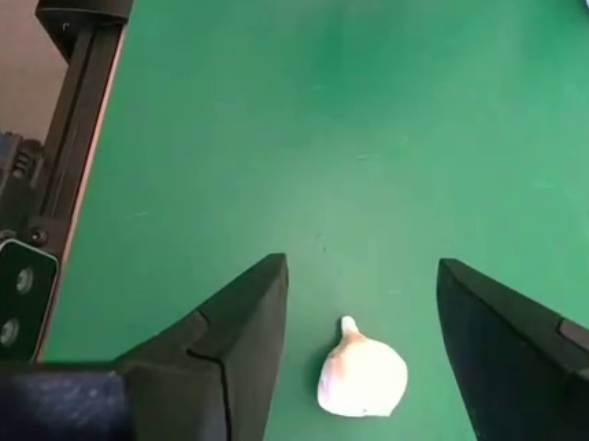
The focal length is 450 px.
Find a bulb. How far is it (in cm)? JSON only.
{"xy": [362, 375], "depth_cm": 17.0}
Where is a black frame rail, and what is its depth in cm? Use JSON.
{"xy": [77, 71], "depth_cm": 22.0}
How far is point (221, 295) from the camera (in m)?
0.080
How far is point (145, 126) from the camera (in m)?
0.208
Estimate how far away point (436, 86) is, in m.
0.252
